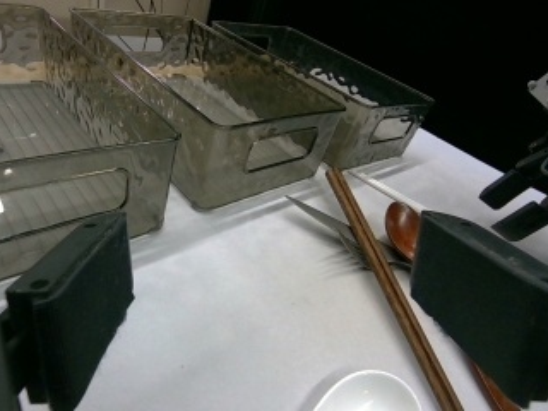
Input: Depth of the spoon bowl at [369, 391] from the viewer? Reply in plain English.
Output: The distance from the camera to the spoon bowl at [369, 391] is 0.198 meters.
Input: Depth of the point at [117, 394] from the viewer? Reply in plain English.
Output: The distance from the camera to the point at [117, 394] is 0.168 meters.
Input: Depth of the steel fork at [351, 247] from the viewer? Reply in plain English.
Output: The distance from the camera to the steel fork at [351, 247] is 0.299 meters.
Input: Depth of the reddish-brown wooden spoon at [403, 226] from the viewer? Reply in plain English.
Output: The distance from the camera to the reddish-brown wooden spoon at [403, 226] is 0.310 meters.
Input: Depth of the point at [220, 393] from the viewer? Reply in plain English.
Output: The distance from the camera to the point at [220, 393] is 0.184 meters.
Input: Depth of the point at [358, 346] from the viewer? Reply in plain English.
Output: The distance from the camera to the point at [358, 346] is 0.235 meters.
